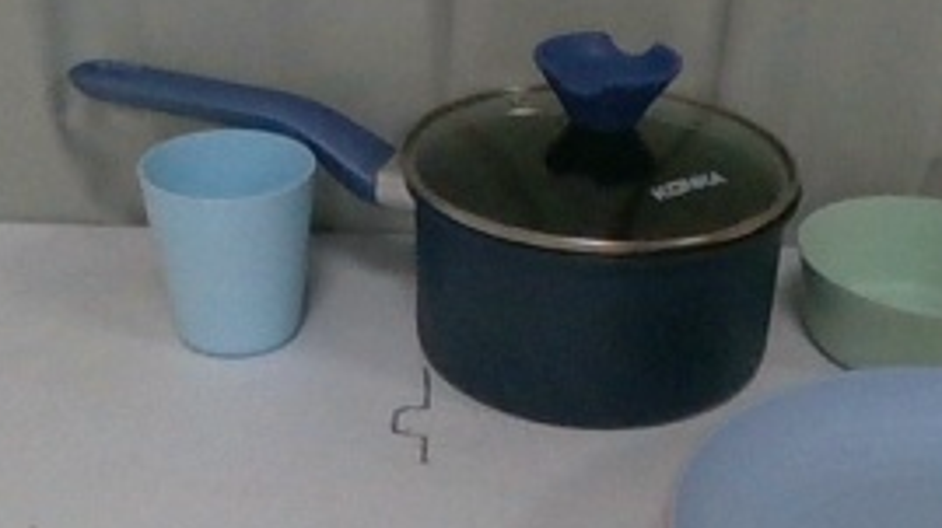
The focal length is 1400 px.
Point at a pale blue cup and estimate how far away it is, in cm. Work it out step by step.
Position in the image: (225, 194)
Edges: (227, 131), (227, 354)
Size in pixels = 354 - 131 = 223 px
Actual size ≈ 10.2 cm
Distance from the camera = focal length * actual size / size in pixels = 1400 * 10.2 / 223 = 64.0 cm
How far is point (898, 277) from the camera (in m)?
0.677
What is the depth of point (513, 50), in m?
0.653
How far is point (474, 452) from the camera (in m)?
0.564
